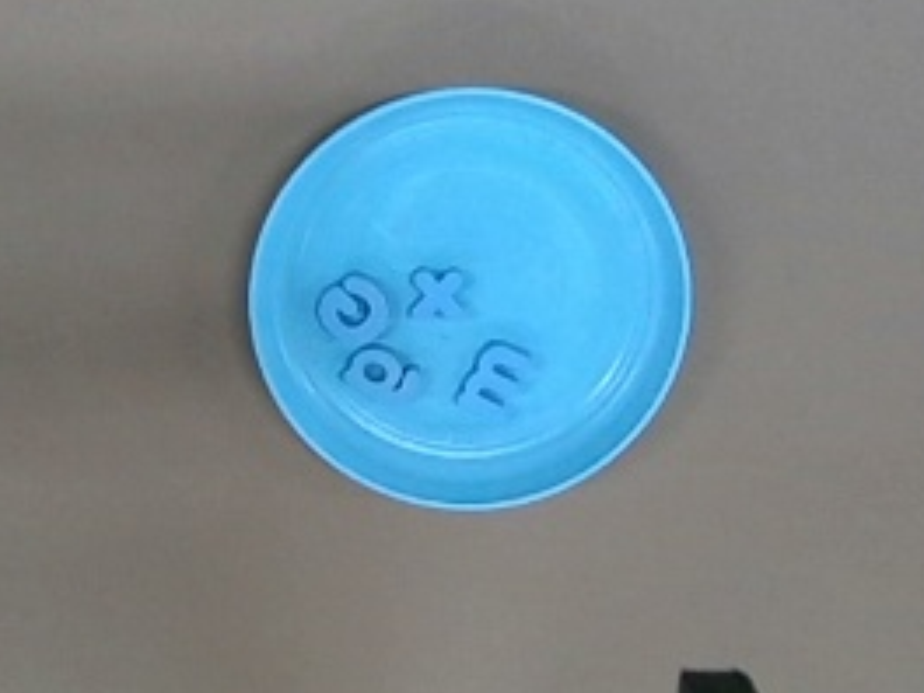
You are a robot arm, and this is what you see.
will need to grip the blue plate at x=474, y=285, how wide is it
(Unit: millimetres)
Roughly 197 mm.
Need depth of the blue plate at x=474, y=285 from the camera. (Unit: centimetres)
Roughly 62.3 cm.
